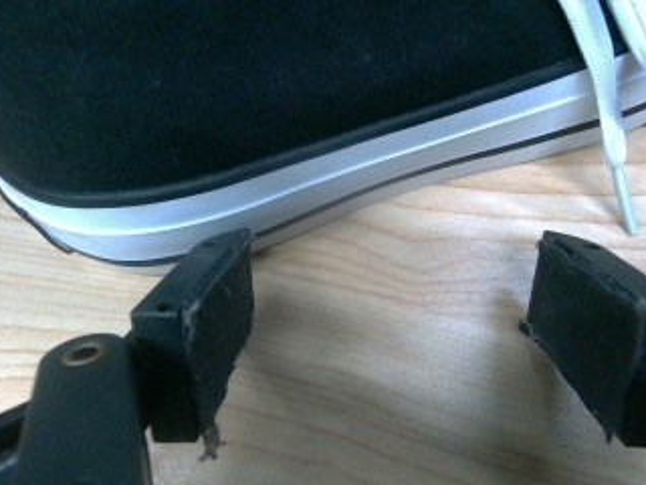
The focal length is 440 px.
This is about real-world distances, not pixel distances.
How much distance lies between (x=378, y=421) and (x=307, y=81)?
7.2 centimetres

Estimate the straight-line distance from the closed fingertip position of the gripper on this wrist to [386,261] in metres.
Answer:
0.003

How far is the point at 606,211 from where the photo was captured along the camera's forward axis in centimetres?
11.7

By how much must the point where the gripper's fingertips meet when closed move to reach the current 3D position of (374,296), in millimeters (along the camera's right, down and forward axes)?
(-2, 7, -2)

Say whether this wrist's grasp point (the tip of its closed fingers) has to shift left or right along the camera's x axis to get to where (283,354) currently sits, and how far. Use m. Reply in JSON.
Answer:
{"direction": "left", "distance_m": 0.025}

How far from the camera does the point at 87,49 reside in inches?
2.72

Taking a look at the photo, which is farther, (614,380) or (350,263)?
(350,263)

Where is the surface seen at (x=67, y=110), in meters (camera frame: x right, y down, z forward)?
(-0.042, -0.022, 0.075)

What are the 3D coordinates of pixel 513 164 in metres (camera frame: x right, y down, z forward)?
(0.056, -0.023, 0.125)

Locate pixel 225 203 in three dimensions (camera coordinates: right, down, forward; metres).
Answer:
(-0.020, -0.008, 0.090)

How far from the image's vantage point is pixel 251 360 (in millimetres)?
104

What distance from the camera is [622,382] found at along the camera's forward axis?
2.47 inches

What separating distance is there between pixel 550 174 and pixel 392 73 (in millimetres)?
66

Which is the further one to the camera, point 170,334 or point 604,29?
point 604,29

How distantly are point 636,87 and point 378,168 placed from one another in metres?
0.071

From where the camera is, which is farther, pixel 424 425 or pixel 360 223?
pixel 360 223

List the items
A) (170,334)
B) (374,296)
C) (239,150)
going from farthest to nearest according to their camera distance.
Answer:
(374,296) → (239,150) → (170,334)

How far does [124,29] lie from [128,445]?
0.059 meters

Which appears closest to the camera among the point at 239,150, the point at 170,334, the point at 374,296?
the point at 170,334

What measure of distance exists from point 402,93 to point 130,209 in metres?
0.060

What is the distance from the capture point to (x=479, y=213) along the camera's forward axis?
119mm

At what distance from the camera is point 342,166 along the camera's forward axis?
0.098 metres

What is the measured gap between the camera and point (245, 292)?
0.084 m

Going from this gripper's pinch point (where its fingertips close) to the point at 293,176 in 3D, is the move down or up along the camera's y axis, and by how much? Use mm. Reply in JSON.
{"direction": "up", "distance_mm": 21}

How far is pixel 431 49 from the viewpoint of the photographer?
0.279ft

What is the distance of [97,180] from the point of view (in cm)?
8.7

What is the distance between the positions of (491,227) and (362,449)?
0.215 ft
